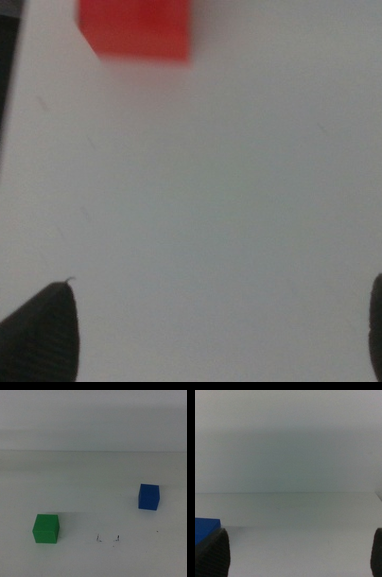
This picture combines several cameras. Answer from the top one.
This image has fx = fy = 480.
In camera coordinates, the red cube at 136,30 has a depth of twenty-three centimetres.
Measured from the camera, the point at 102,358 is twenty-seven centimetres away.
The depth of the point at 130,210 is twenty-seven centimetres.
